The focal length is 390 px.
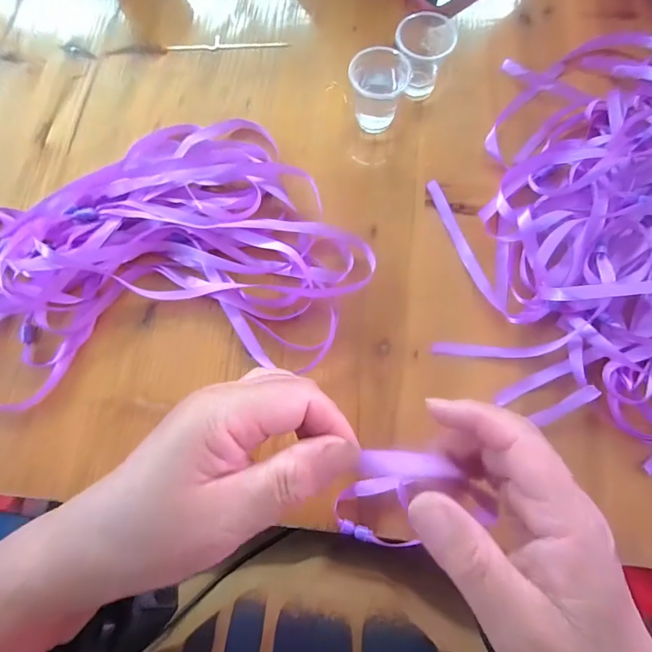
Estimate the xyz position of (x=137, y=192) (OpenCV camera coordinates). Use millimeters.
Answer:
(-158, -114, 323)

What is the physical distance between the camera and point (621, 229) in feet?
0.97

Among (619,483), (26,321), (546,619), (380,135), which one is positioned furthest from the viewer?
(380,135)

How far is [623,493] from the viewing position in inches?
10.92

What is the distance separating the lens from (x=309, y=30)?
0.38 m

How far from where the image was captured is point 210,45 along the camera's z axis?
1.234ft

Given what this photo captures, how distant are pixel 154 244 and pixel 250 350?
123 millimetres

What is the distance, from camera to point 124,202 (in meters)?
0.32

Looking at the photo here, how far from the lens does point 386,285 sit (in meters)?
0.32

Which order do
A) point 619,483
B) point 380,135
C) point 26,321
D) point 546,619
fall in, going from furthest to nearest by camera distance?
point 380,135 → point 26,321 → point 619,483 → point 546,619

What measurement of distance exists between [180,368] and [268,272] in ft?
0.34

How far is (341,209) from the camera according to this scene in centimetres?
33.7

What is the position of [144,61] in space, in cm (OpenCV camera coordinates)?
(-18.1, -26.6, 37.5)

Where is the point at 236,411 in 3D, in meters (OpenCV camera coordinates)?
(-0.035, 0.033, 0.157)

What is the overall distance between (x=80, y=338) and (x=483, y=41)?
1.533ft

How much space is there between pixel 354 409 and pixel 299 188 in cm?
19.7

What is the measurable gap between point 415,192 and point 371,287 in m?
0.10

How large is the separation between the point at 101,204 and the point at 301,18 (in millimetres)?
274

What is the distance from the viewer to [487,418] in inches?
6.61

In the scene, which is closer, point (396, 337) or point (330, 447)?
point (330, 447)

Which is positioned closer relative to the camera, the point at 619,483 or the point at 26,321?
the point at 619,483

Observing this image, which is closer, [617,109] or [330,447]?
[330,447]

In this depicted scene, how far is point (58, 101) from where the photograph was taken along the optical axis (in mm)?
368
